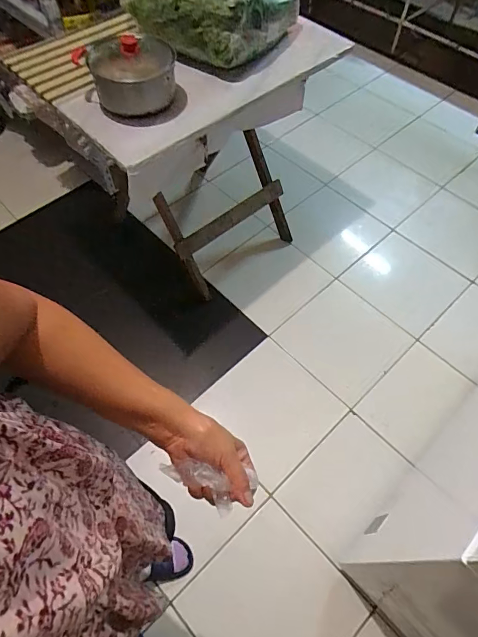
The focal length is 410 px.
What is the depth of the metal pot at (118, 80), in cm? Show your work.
Edge pixels: (71, 60), (175, 60)
Physical size ≈ 26.6 cm
Apparent size = 175 - 71 = 104 px
Depth = focal length × physical size / apparent size = 410 × 26.6 / 104 = 104.9 cm
